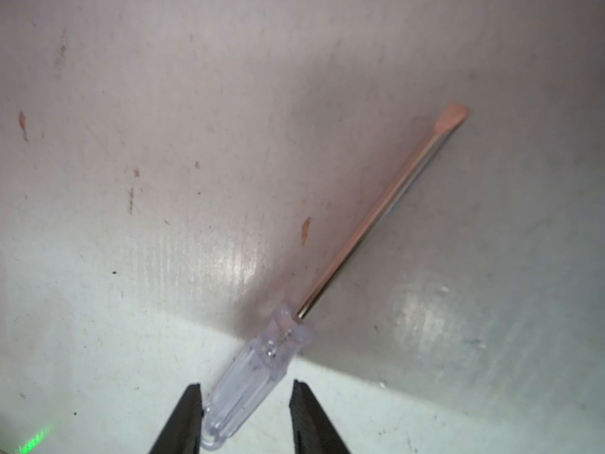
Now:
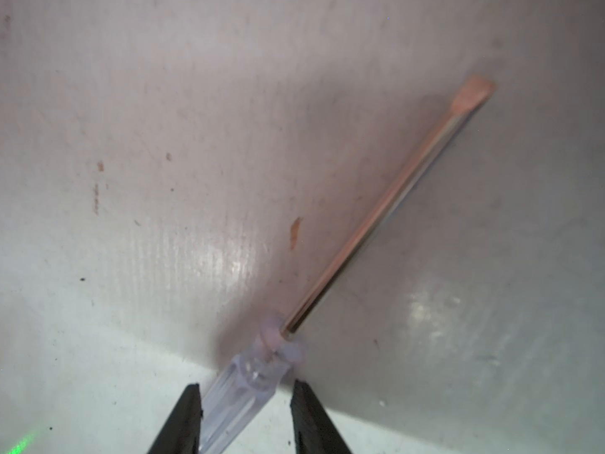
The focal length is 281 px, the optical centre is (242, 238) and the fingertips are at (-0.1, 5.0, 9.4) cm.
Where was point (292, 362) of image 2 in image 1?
[304, 342]
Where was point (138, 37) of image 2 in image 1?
[175, 65]
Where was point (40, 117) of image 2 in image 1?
[85, 130]
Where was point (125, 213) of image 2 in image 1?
[156, 213]
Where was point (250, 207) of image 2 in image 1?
[267, 208]
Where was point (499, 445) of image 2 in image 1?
[486, 421]
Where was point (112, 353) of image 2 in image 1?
[137, 341]
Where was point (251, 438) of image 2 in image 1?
[263, 419]
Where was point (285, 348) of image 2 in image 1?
[297, 330]
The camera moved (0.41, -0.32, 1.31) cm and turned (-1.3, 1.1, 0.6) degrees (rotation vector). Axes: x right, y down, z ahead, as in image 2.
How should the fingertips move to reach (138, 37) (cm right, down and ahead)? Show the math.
Same point in image 1: (175, 65)
Lens distortion: small
Without the rotation = (175, 65) rotated by (1.3, -1.1, -0.6) degrees = (166, 56)
Shift in x = 166 - 138 = 28 px
Pixels from centre = 166 - 242 = -76 px
Depth = (focal length * move right - pixels from centre * move ahead) / shift = (281 * 0.41 - (-76) * 1.31) / 28 = (115.21 - (-99.56)) / 28 = 214.77 / 28 = 7.7 cm
Right of the camera: about -2.8 cm
Down from the camera: about -5.2 cm
Offset = (right, down, depth) - fingertips = (-2.8, -5.2, 7.7) - (-0.1, 5.0, 9.4) = (-2.7, -10.2, -1.7) cm
Between the fingers? no
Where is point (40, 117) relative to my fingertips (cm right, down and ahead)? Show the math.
Same point in image 1: (85, 130)
Lens distortion: small
Without the rotation = (85, 130) rotated by (1.3, -1.1, -0.6) degrees = (75, 123)
Shift in x = 75 - 40 = 35 px
Pixels from centre = 75 - 242 = -167 px
Depth = (focal length * move right - pixels from centre * move ahead) / shift = (281 * 0.41 - (-167) * 1.31) / 35 = (115.21 - (-218.77)) / 35 = 333.98 / 35 = 9.5 cm
Right of the camera: about -6.9 cm
Down from the camera: about -3.9 cm
Offset = (right, down, depth) - fingertips = (-6.9, -3.9, 9.5) - (-0.1, 5.0, 9.4) = (-6.8, -8.9, 0.1) cm
Between the fingers? no
